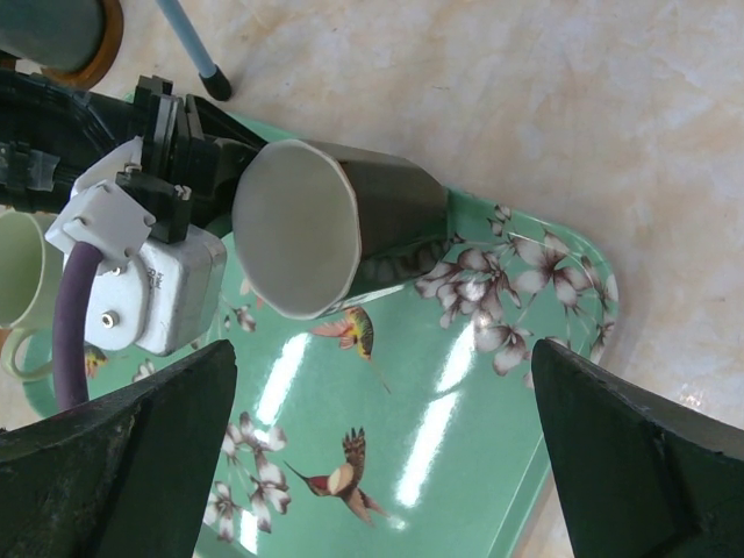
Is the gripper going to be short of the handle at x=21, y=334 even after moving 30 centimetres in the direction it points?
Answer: no
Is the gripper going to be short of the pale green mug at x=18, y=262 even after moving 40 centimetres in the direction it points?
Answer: no
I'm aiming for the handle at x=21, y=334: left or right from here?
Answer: left
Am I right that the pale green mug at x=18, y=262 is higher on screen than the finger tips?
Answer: yes
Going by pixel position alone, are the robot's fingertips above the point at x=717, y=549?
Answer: yes
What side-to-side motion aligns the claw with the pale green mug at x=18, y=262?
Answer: left: 29.4 centimetres
